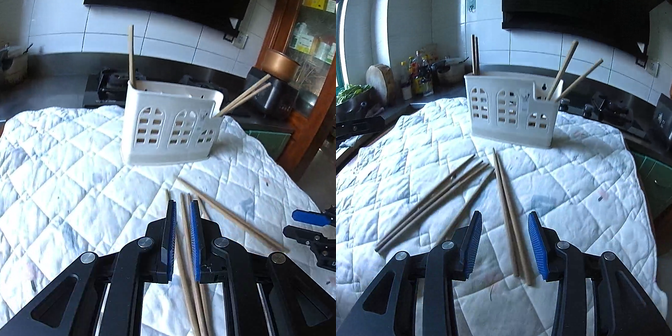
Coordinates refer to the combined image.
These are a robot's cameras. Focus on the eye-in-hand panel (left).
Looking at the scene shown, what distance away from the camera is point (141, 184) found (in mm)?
315

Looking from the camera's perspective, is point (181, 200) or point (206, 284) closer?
point (206, 284)

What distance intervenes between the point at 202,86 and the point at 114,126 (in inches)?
24.25

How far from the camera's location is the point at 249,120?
79.4cm

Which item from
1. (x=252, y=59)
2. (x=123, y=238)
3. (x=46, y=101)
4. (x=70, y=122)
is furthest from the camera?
(x=252, y=59)

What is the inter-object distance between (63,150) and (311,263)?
527 mm

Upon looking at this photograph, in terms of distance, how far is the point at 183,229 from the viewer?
10.38 inches

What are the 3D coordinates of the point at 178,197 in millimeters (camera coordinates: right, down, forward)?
(18, 51, 310)

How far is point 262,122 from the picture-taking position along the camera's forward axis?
0.833 meters

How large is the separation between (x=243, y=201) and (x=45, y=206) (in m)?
0.344

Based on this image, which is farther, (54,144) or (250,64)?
(250,64)

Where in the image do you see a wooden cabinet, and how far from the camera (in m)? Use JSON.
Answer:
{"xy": [322, 54], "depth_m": 0.677}

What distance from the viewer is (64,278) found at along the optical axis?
0.052 meters

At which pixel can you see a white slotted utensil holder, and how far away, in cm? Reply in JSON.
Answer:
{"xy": [171, 126], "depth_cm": 31.6}

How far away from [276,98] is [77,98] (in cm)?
94.3

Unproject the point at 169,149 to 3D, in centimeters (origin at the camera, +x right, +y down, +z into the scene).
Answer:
(0.3, -3.6, 35.2)

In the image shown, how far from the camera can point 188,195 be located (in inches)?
12.34

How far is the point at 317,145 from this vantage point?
0.922 metres

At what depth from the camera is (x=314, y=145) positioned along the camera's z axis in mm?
906
